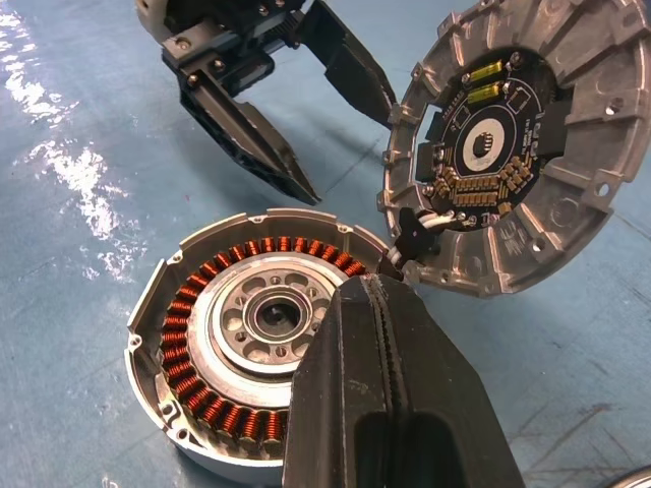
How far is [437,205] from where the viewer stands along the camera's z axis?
13.6 cm

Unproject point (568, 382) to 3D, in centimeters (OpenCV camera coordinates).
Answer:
(9.3, 5.1, 15.0)

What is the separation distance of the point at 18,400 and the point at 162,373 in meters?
0.060

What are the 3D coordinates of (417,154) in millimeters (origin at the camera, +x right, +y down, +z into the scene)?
(35, -34, 146)

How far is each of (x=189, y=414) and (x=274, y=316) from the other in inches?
1.59

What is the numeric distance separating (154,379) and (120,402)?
2.5cm

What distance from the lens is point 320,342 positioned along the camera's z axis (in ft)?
0.238

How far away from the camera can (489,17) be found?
11.9cm

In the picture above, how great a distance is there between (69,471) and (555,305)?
0.194 meters

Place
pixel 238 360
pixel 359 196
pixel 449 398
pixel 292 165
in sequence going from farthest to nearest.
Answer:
pixel 359 196
pixel 292 165
pixel 238 360
pixel 449 398

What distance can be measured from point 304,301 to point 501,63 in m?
0.096

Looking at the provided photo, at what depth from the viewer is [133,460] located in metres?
0.131

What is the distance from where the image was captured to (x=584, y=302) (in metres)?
0.173

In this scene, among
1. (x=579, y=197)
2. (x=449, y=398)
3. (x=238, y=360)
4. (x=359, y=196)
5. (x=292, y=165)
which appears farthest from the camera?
(x=359, y=196)

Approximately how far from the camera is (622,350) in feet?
0.520

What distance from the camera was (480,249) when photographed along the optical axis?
0.111m

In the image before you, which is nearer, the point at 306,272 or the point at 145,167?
the point at 306,272

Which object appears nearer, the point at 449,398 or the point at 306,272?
the point at 449,398

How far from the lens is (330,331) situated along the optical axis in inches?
2.90

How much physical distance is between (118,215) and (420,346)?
18.8 cm

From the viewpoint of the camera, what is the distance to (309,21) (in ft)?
0.675

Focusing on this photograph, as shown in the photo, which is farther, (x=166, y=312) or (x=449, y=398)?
(x=166, y=312)

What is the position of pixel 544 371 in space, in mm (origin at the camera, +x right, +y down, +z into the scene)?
(85, 48, 152)
